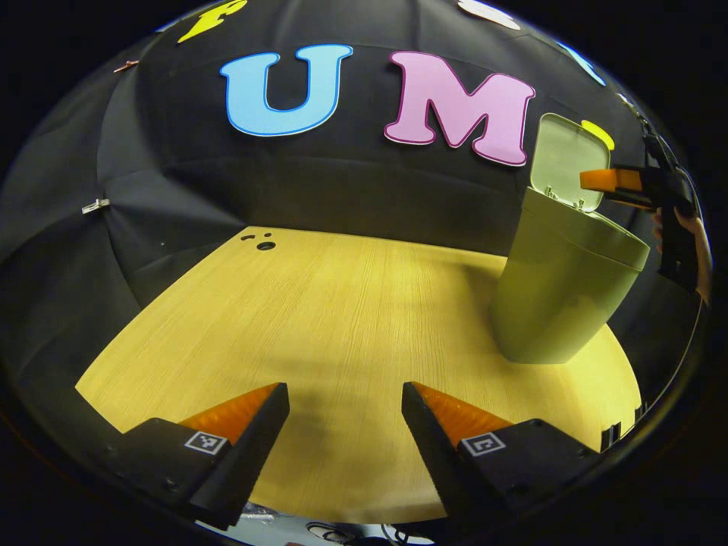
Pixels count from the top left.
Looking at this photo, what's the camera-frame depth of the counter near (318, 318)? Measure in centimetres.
roughly 41.3 centimetres
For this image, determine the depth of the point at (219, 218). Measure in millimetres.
roughly 642 millimetres
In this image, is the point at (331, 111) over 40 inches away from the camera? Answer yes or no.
no
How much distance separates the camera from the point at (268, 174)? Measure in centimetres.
roughly 55.3 centimetres
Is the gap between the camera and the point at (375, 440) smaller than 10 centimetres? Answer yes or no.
no
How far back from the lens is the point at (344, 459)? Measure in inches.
roughly 7.8 inches
